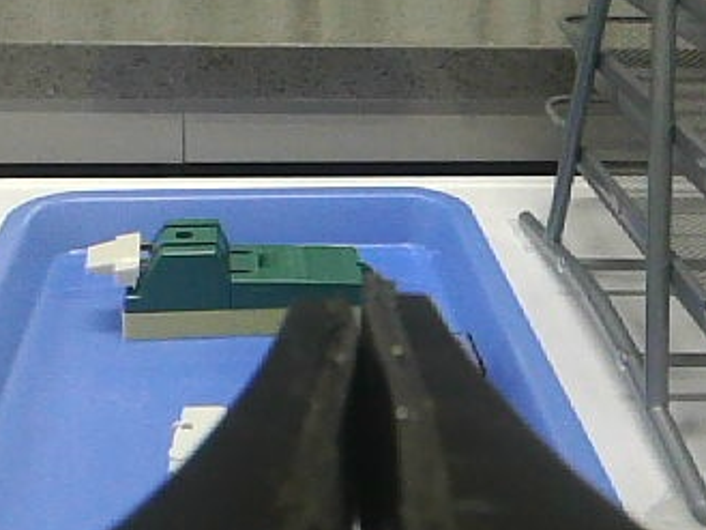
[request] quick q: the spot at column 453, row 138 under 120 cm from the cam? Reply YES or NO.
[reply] YES
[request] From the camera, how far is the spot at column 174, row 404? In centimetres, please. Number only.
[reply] 48.3
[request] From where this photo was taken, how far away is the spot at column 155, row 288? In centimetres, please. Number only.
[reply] 51.7
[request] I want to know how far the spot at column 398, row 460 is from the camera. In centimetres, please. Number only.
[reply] 8.6
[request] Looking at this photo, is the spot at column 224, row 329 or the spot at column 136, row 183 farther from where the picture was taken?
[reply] spot at column 136, row 183
